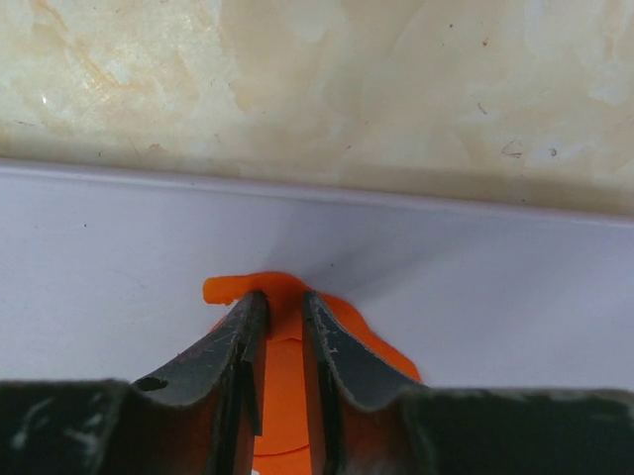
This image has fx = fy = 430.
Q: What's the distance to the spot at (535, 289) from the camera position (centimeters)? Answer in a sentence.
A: Relative to the camera, the spot at (535, 289) sits at a depth of 16.1 centimeters.
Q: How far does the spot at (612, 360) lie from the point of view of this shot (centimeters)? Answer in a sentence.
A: The depth of the spot at (612, 360) is 18.3 centimeters.
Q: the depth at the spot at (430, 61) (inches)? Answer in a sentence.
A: From where the picture was taken, the spot at (430, 61) is about 4.9 inches away.
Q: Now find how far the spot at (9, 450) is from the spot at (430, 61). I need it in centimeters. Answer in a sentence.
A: The actual distance between the spot at (430, 61) and the spot at (9, 450) is close to 12.7 centimeters.
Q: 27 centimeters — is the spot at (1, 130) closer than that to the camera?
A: Yes.
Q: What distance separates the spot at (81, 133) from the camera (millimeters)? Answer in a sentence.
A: The estimated depth of the spot at (81, 133) from the camera is 121 millimeters.
